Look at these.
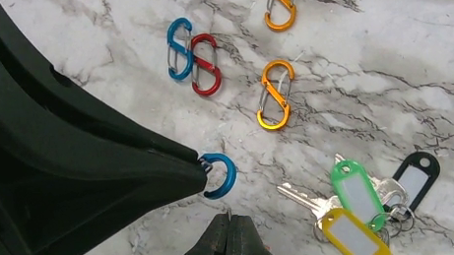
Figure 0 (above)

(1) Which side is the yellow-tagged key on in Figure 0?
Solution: Right.
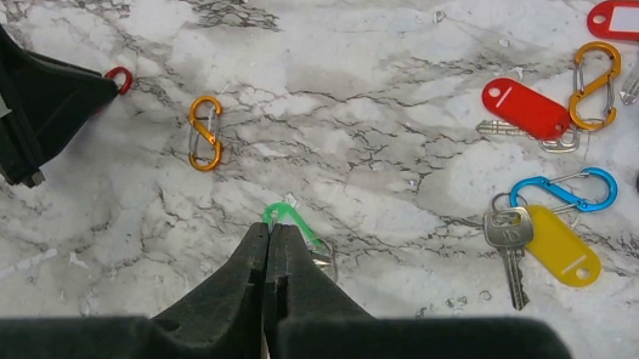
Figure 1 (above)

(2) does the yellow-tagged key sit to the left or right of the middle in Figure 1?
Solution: Right.
